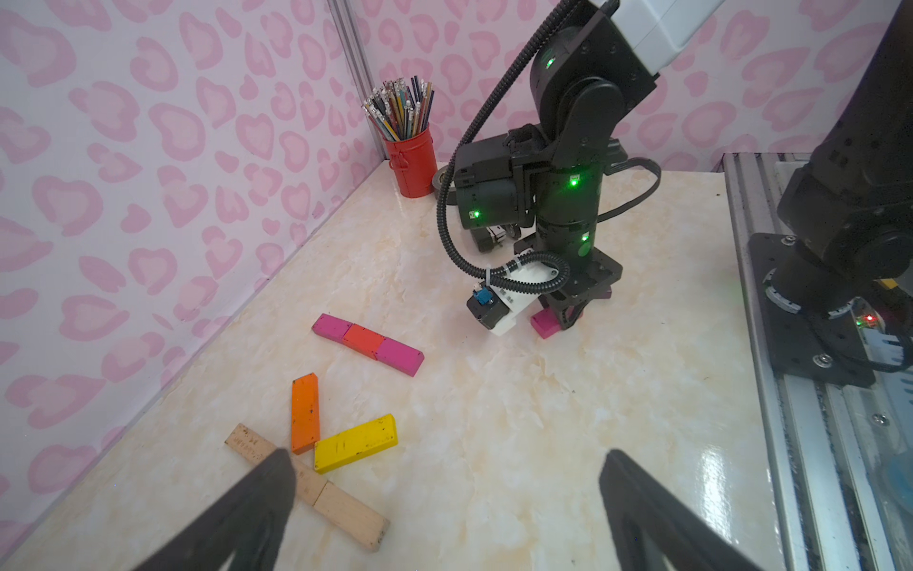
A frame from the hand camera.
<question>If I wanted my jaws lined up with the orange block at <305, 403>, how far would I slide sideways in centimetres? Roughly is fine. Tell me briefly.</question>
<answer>Approximately 17 cm left.</answer>
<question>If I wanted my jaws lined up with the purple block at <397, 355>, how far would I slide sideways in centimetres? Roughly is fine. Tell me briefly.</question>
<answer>Approximately 6 cm left.</answer>
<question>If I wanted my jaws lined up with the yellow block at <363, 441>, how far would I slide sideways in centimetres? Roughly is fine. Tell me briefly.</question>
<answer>Approximately 9 cm left.</answer>
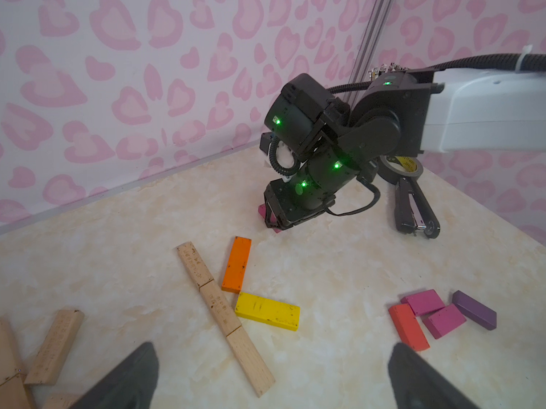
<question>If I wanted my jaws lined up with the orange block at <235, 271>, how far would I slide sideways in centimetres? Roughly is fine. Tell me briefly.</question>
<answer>Approximately 6 cm left.</answer>
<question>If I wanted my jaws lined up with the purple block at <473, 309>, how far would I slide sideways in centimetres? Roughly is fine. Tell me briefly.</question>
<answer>Approximately 32 cm right.</answer>
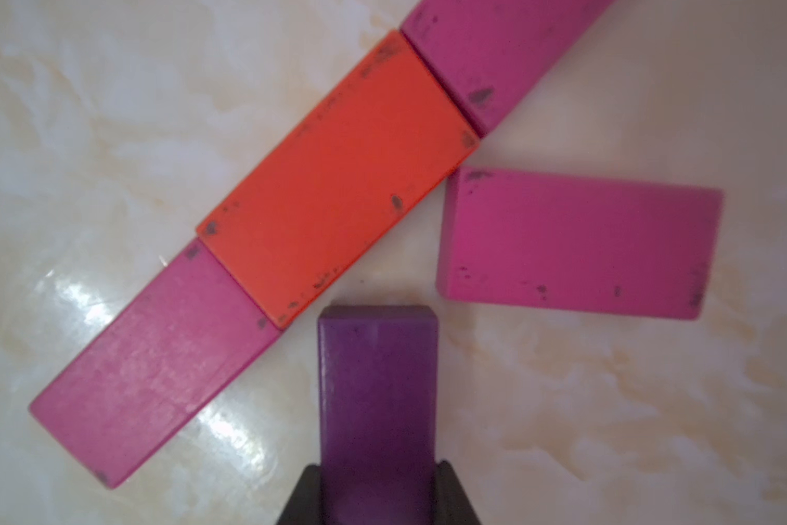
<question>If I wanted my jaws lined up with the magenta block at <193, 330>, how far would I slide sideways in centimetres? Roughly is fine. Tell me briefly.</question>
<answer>Approximately 4 cm left.</answer>
